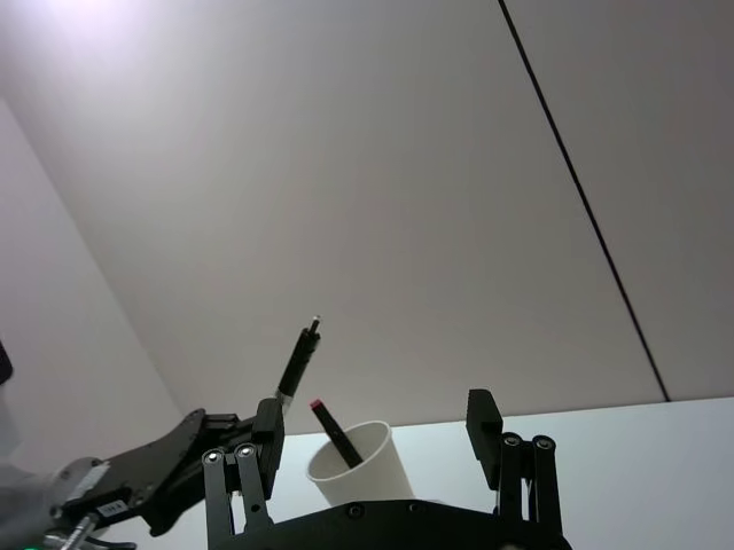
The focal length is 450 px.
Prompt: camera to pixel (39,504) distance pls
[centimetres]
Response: The camera sees pixel (39,504) at a depth of 28.9 centimetres.

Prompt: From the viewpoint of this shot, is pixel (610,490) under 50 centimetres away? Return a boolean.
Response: true

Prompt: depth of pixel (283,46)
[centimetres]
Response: From the lens, pixel (283,46) is about 53.7 centimetres away.

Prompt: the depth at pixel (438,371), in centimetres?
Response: Pixel (438,371) sits 59.9 centimetres from the camera.

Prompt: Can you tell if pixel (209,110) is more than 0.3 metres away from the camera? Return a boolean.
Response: true

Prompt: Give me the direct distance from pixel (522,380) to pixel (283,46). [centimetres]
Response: Between pixel (522,380) and pixel (283,46), the distance is 49.1 centimetres.

